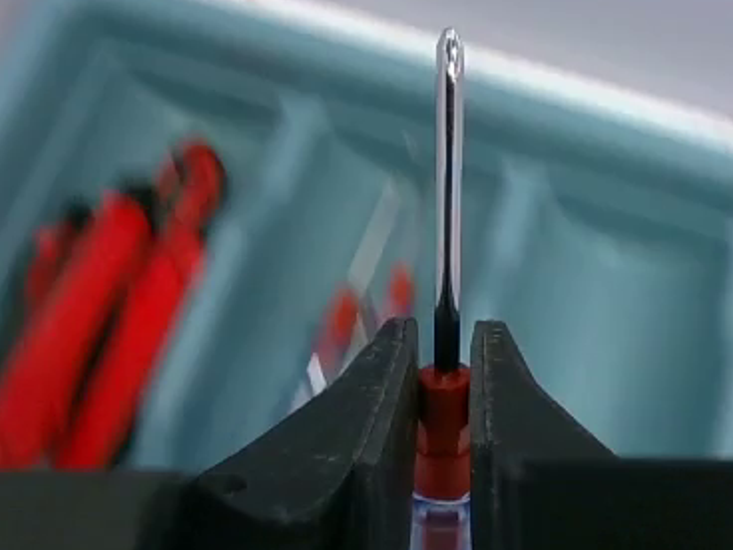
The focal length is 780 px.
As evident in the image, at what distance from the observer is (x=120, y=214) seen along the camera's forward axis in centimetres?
40.7

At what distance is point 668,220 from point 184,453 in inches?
10.19

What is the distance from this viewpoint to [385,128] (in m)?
0.40

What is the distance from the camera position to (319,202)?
16.46 inches

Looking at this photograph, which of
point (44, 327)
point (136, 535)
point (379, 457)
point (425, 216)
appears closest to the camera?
point (136, 535)

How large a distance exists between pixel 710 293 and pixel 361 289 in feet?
0.59

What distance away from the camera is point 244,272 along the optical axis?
0.37 metres

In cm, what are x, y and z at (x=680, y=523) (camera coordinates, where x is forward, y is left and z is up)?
(3.1, -1.3, -1.0)

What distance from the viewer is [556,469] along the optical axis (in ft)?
0.11

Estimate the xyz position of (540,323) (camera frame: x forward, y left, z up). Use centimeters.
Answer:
(40.4, -9.2, -2.6)

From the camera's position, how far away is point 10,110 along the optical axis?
39.1 centimetres

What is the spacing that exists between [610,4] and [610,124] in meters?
0.07

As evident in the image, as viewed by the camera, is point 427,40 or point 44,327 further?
point 427,40

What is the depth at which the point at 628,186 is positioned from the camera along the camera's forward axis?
0.37 metres

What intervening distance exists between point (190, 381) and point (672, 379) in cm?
23.1

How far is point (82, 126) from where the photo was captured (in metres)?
0.43

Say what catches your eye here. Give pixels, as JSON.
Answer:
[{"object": "red-and-blue screwdriver", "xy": [449, 192]}]
